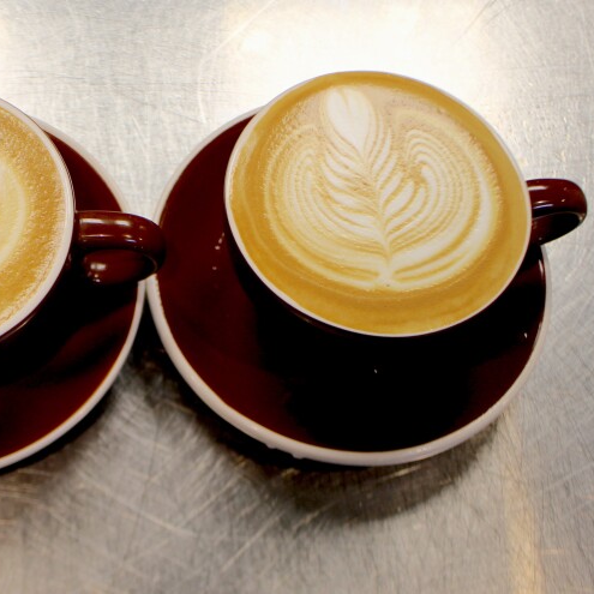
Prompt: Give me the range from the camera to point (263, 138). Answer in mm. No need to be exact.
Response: About 341 millimetres

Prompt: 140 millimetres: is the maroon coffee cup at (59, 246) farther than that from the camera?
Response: Yes

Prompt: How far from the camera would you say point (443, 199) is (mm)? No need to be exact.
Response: About 335 millimetres

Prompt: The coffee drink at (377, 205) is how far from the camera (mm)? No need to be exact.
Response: About 333 millimetres

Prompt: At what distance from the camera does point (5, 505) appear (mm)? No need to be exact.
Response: About 386 millimetres

